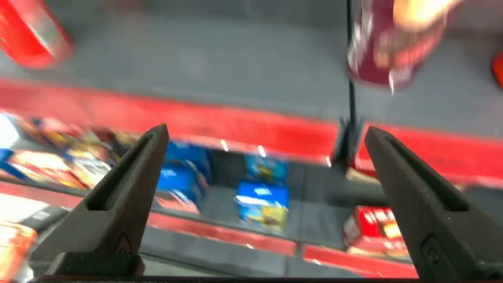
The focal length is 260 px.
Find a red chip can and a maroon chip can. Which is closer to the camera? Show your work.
Red chip can: at (35, 43), depth ~ 28.4 cm
Maroon chip can: at (390, 48), depth ~ 21.1 cm
Depths: 21.1 < 28.4
Closer: maroon chip can
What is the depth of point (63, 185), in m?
0.66
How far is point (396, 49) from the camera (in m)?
0.21
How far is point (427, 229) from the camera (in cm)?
8.0
